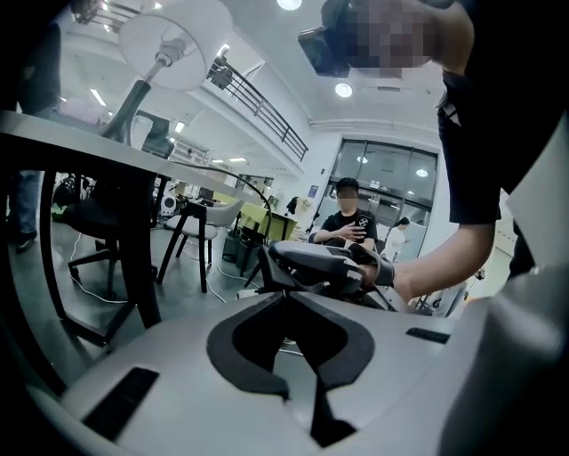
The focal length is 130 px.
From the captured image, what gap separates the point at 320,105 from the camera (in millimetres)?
3531

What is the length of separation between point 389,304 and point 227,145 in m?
4.807

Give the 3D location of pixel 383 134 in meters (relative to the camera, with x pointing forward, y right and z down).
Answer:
(3.213, 3.186, -2.982)

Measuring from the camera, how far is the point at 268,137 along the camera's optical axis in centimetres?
322.2

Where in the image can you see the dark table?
(80, 147)

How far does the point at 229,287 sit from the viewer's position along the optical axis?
3.366 feet

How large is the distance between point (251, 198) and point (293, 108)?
5186 millimetres

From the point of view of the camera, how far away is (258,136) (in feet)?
10.012

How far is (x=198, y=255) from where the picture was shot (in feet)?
4.251

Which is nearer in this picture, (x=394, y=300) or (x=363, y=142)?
(x=394, y=300)

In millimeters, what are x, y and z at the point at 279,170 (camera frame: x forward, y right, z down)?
(4833, -163, -2164)

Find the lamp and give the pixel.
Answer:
(169, 40)

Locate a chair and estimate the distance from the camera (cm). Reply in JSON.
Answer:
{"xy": [216, 216], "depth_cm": 77.8}

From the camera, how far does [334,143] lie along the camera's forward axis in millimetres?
4184

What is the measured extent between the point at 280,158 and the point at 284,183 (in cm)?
134.0

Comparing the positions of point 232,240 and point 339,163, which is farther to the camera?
point 339,163

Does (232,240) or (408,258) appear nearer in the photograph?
(232,240)

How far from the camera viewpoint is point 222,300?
841 millimetres

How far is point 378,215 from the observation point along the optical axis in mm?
3517

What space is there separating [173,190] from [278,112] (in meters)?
3.479
